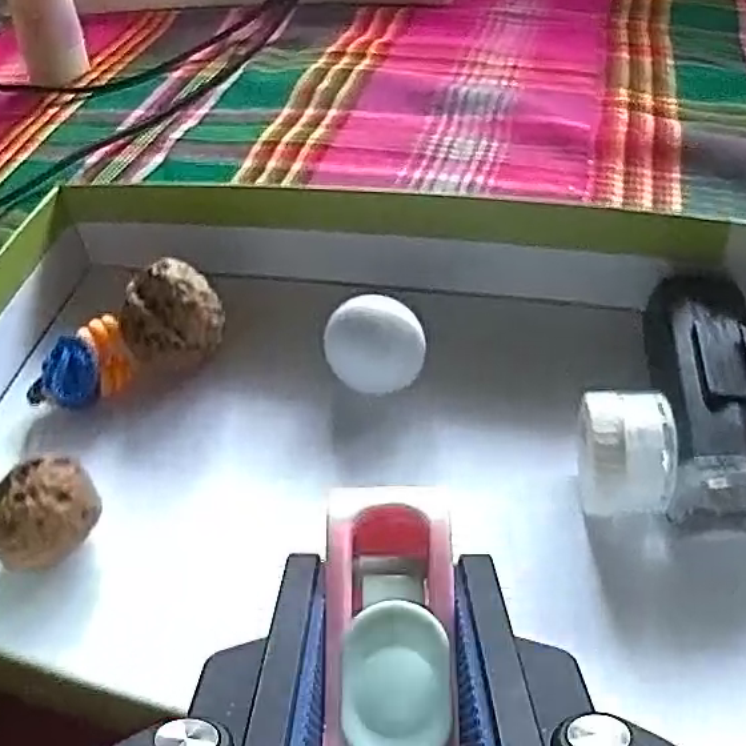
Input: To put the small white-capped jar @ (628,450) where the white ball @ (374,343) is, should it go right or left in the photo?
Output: left
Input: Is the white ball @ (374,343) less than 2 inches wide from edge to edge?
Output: yes
